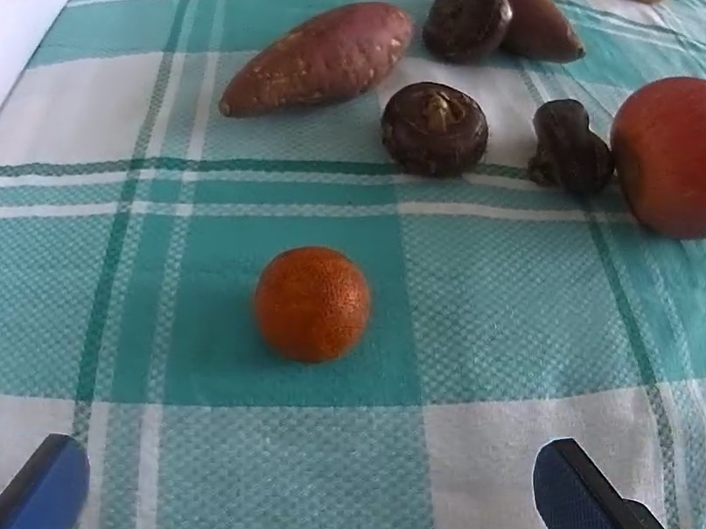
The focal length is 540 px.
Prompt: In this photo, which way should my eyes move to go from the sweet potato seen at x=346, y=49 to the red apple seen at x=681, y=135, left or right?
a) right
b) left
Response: a

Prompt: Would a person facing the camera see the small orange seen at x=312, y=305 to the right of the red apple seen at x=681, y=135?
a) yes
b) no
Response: a

